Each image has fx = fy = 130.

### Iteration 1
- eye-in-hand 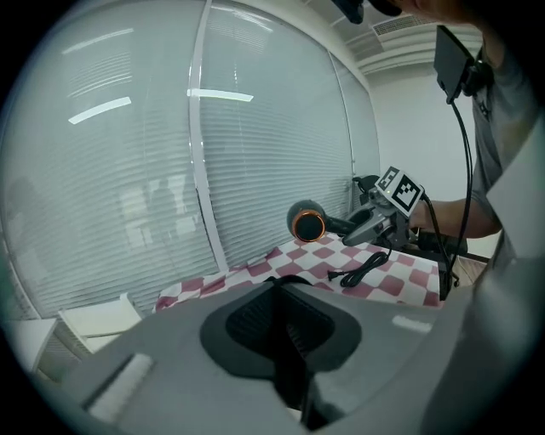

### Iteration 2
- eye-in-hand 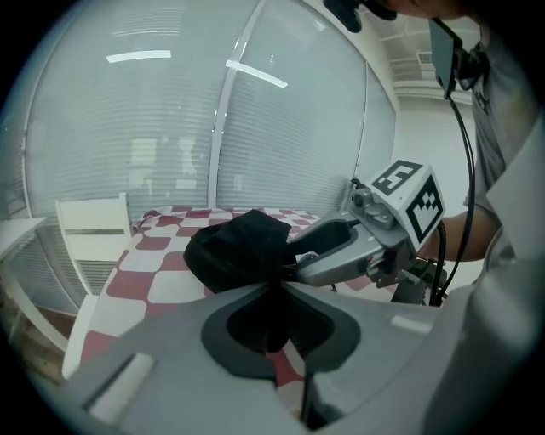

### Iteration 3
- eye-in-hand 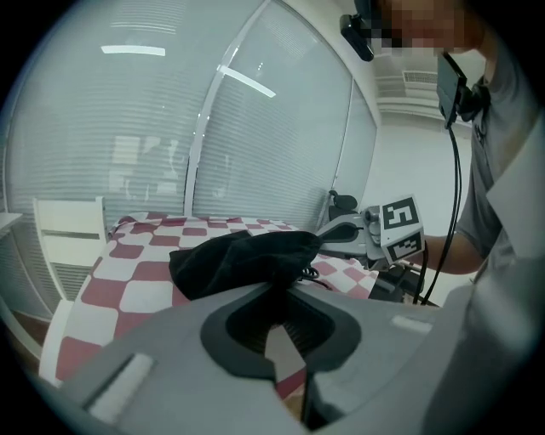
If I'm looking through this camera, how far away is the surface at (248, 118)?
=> 50.9 cm
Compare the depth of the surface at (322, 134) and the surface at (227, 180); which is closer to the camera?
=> the surface at (227, 180)
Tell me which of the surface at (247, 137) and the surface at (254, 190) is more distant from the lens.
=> the surface at (254, 190)
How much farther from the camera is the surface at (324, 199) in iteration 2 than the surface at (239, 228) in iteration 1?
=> 41.9 cm
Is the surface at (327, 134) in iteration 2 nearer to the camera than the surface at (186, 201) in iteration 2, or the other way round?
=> the surface at (186, 201) in iteration 2
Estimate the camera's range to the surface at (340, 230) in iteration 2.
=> 16.7 cm
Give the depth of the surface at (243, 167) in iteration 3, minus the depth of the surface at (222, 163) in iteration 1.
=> 17.3 cm
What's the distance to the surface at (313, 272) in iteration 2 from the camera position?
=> 11.7 cm
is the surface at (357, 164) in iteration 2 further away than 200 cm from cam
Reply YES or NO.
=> NO
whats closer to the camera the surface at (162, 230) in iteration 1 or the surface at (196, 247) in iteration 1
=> the surface at (162, 230) in iteration 1
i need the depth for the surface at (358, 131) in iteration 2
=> 82.9 cm
